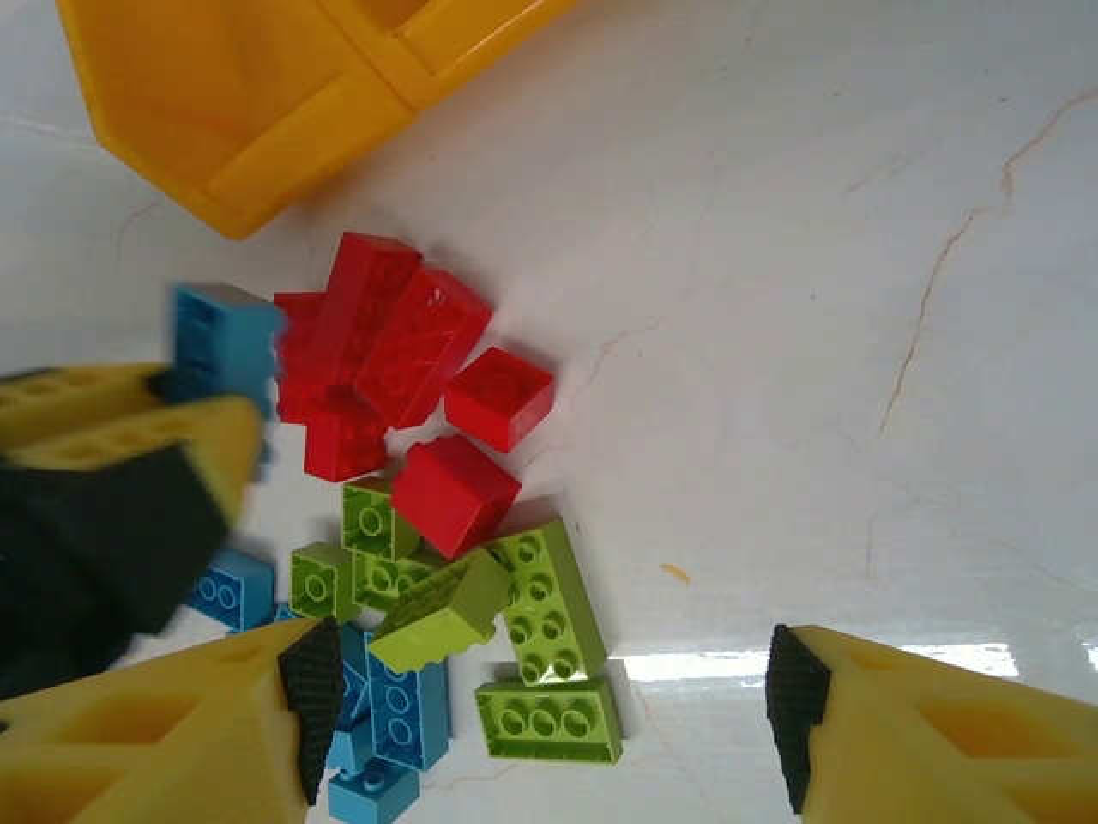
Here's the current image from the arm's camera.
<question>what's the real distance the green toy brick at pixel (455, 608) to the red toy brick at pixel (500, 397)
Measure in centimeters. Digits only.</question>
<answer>8.0</answer>
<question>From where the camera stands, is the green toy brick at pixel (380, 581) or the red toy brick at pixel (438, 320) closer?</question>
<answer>red toy brick</answer>
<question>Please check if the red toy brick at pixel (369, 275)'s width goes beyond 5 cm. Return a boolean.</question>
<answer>False</answer>
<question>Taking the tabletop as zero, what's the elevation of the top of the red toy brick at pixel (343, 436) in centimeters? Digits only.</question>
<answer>3.2</answer>
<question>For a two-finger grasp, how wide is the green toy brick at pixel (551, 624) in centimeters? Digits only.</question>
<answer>3.6</answer>
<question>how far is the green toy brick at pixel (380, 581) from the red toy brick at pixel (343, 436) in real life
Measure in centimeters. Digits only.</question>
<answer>7.7</answer>
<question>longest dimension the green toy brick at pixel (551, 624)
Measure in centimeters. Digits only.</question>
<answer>6.2</answer>
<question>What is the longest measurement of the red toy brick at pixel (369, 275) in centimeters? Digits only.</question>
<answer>6.9</answer>
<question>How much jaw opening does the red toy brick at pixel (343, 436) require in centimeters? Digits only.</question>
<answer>3.4</answer>
